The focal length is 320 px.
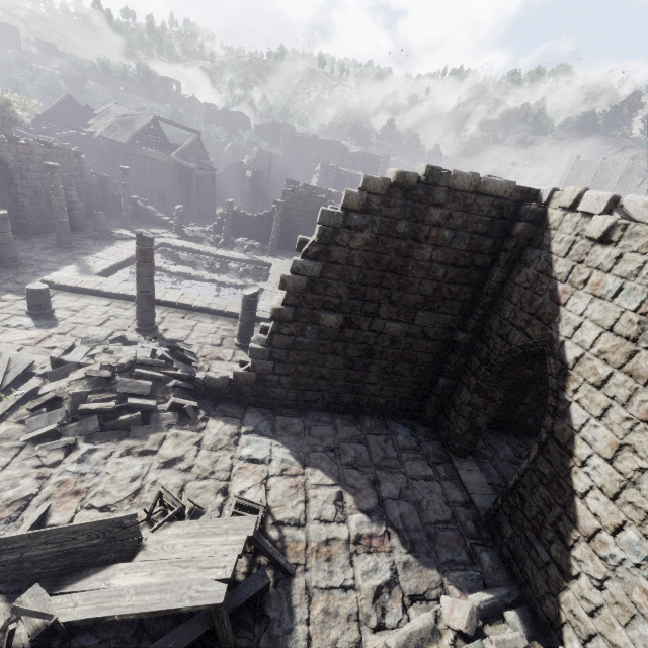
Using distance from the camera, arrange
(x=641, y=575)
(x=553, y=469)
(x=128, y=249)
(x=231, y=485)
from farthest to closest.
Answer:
(x=128, y=249)
(x=231, y=485)
(x=553, y=469)
(x=641, y=575)

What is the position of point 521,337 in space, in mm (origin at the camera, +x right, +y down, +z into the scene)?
(4238, 293, 6938)

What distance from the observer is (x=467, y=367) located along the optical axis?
340 inches

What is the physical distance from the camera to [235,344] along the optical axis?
11898 millimetres

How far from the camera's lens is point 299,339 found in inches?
336

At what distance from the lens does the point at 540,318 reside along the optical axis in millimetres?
6555

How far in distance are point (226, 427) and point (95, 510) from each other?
3.02m

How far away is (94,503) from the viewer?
5957mm

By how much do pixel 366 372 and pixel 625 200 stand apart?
6452mm

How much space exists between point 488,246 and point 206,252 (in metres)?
17.8

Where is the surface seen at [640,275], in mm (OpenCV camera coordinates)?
(4772, -725, 4887)

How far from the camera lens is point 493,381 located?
7742mm

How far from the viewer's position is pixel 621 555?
15.0ft

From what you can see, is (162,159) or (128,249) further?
(162,159)

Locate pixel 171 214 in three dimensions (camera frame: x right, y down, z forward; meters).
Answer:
(-15.09, -10.88, 32.09)

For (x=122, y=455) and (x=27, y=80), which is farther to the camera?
(x=27, y=80)

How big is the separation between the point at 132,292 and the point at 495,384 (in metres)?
13.4

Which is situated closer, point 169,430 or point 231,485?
point 231,485

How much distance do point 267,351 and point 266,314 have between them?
5.84m

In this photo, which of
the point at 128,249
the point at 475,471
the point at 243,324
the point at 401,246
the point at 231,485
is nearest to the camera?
the point at 231,485

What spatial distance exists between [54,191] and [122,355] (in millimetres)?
12462

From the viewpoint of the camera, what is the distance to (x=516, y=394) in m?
9.92

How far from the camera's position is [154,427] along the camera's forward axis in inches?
304
